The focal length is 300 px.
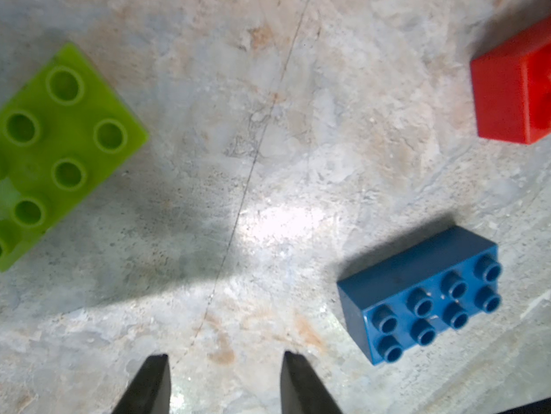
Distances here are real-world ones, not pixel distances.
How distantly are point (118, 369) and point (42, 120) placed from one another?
3.86 inches

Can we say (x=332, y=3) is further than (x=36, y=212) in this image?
Yes

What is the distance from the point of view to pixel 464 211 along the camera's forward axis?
15.6 centimetres

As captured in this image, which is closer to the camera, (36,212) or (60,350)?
(36,212)

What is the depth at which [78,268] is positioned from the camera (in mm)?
98

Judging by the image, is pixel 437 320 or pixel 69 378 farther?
pixel 437 320

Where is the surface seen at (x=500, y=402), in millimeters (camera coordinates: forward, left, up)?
(227, -144, -120)

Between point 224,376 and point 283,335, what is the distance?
0.033m

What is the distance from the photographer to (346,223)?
0.440 feet

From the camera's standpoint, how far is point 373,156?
12.7cm

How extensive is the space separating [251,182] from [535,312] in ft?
0.632

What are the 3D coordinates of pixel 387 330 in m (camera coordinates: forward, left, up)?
(0.132, -0.044, -0.047)

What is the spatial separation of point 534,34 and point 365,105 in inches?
2.53

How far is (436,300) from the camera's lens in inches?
5.51

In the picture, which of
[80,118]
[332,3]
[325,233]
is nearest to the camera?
[80,118]

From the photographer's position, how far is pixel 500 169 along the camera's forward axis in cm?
15.4

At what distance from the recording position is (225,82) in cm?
9.7

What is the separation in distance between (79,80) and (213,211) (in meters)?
0.059

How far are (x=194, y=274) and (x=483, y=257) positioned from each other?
0.394 ft

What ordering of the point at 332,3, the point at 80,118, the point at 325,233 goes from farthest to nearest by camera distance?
the point at 325,233, the point at 332,3, the point at 80,118

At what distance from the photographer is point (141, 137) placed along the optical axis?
0.275 ft

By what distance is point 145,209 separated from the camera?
100 mm

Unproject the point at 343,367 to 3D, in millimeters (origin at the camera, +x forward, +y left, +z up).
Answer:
(165, -33, -78)
